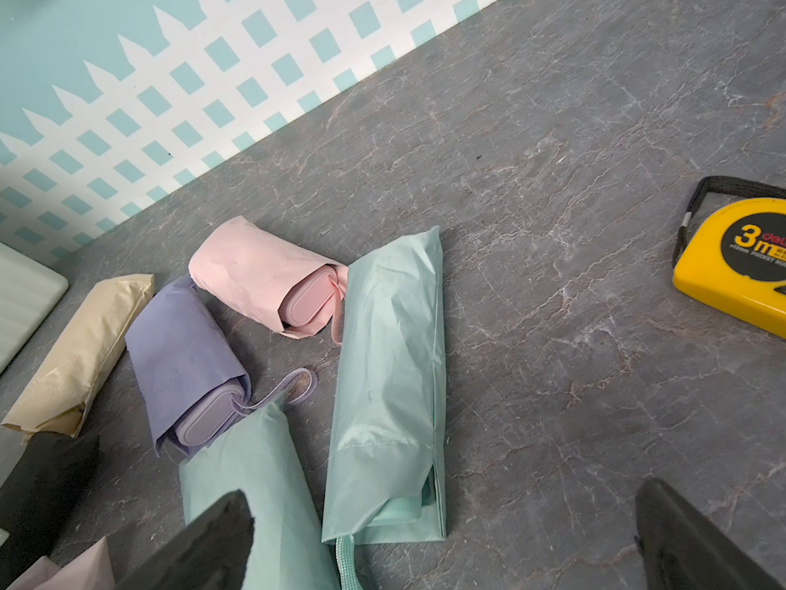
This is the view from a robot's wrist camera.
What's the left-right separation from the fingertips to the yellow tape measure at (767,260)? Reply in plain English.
The side offset from the fingertips to the yellow tape measure at (767,260) works out to 0.150 m to the right.

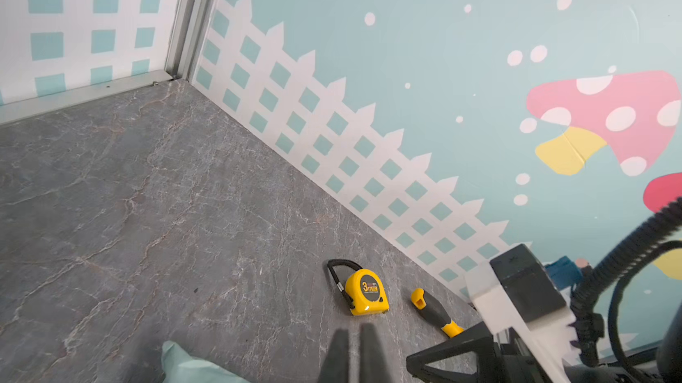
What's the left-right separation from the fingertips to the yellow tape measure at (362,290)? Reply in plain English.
The side offset from the fingertips to the yellow tape measure at (362,290) works out to 0.015 m to the right.

